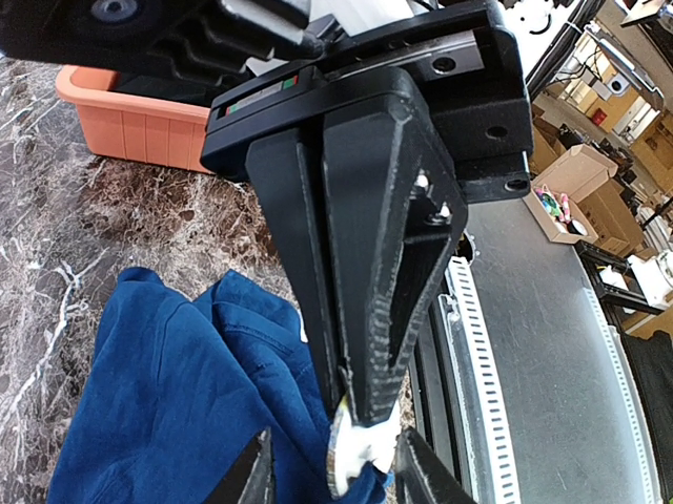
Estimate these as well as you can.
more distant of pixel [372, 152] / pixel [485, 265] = Pixel [485, 265]
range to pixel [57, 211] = 11.8 inches
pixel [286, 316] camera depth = 12.0 inches
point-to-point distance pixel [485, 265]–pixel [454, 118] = 17.8 inches
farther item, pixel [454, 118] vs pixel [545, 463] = Pixel [545, 463]
